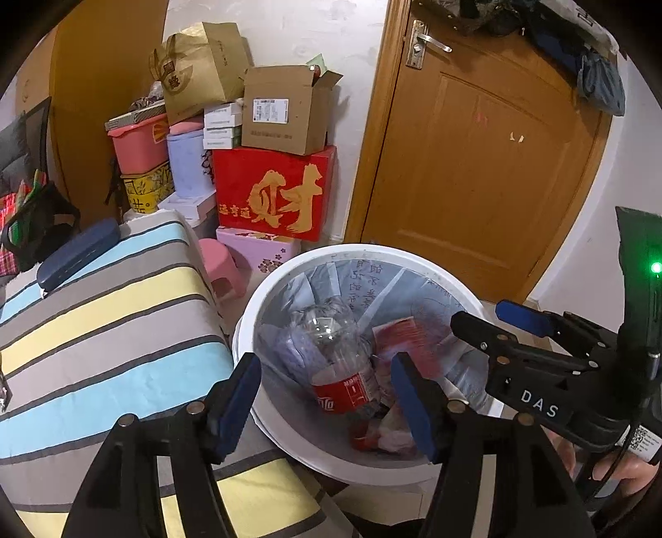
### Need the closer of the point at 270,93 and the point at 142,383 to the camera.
point at 142,383

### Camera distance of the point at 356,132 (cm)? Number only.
71

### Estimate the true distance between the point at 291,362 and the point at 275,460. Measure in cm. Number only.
11

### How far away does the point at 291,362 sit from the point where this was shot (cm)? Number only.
23

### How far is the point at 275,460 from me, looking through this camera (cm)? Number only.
13

